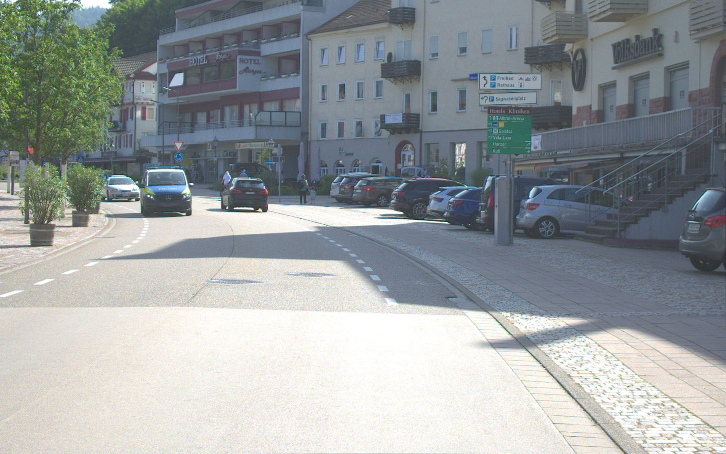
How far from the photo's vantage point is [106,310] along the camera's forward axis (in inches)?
607

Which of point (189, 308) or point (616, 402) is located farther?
point (189, 308)

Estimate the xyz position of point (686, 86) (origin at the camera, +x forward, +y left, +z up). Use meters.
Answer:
(44.36, -11.16, 4.62)

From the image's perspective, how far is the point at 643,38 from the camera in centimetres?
4830

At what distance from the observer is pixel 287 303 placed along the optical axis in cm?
1642

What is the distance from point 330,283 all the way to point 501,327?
18.3 feet

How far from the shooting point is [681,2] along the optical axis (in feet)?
144

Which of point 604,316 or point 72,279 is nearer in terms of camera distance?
point 604,316

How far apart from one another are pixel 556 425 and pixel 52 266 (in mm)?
15766

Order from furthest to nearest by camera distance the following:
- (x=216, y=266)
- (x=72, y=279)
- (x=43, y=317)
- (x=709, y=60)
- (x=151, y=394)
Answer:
(x=709, y=60) → (x=216, y=266) → (x=72, y=279) → (x=43, y=317) → (x=151, y=394)

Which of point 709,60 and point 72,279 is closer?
point 72,279

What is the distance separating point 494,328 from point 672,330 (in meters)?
1.96

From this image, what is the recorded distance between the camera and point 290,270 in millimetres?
21918

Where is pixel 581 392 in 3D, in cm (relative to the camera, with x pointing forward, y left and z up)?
(1016, -173, -132)

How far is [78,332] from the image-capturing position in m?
13.1

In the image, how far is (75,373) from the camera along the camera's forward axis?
10.3 m

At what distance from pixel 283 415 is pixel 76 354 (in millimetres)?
3270

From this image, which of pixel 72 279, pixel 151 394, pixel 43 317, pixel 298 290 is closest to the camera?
pixel 151 394

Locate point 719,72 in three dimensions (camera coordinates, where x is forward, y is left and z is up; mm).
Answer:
(40680, -11259, 4669)

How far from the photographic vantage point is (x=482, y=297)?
1850cm

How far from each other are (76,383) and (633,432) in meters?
4.16

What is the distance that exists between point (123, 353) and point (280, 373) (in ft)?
5.63

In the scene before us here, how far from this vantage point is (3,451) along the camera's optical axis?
24.3 ft
